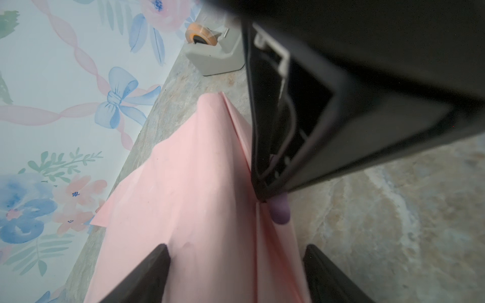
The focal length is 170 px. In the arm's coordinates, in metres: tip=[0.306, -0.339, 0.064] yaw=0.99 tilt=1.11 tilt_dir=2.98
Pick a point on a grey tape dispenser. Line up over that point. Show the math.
Grey tape dispenser: pixel (213, 56)
Going straight down, the gripper lands at: (239, 250)
Offset right in the picture ≈ -0.057 m
Offset up in the picture ≈ 0.233 m
Picture right, in the arm's axes = (cos(yaw), sin(yaw)) = (cos(0.99), sin(0.99)) = (0.549, 0.836)
Picture up, in the arm's axes = (-sin(yaw), cos(yaw)) = (-0.836, 0.549)
Move = offset right · picture right + offset up · picture up = -0.057 · (0.549, 0.836) + 0.233 · (-0.836, 0.549) = (-0.226, 0.080) m
Target = tip + move = (0.306, -0.339) + (-0.226, 0.080) = (0.080, -0.259) m
Distance to move = √((-0.226)² + 0.080²) = 0.240 m
Lined up before moving (within 0.02 m)? 0.240 ≥ 0.02, so no
